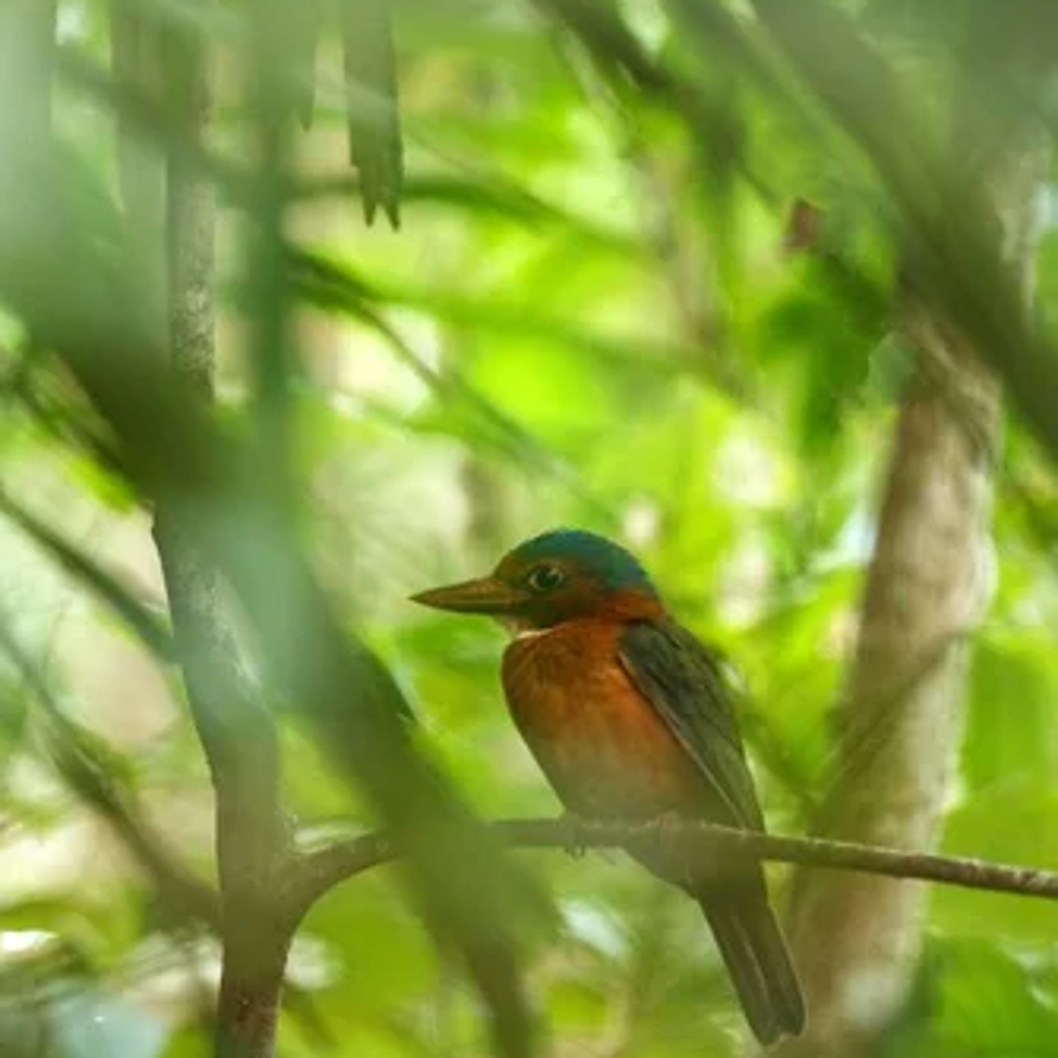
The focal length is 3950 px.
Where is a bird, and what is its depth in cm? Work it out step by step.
Location: (636, 731)
Opposite edges: (529, 541), (800, 1027)
Span in pixels = √((800 - 529)² + (1027 - 541)²) = 556 px
True span ≈ 23.5 cm
Depth = focal length · true span / span in pixels = 3950 · 23.5 / 556 = 167.0 cm
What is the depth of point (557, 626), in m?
1.674
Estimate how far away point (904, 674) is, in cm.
144.0
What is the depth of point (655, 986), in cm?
150.5
